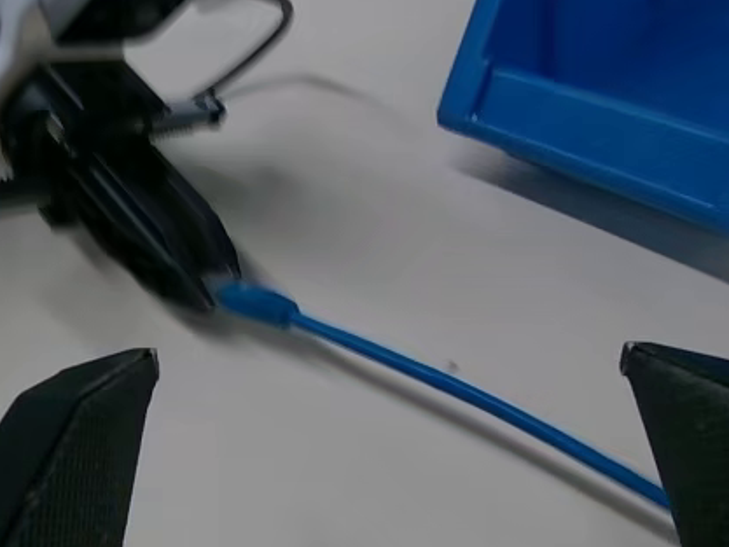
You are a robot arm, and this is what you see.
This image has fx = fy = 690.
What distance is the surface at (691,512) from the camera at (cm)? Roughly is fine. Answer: 9 centimetres.
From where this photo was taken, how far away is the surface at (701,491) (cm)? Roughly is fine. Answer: 8 centimetres.
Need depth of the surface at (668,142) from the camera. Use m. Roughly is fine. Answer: 0.20 metres.
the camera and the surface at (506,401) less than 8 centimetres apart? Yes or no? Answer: No.
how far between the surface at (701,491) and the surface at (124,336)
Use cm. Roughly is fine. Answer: 19 centimetres.
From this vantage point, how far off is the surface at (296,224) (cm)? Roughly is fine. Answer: 25 centimetres.
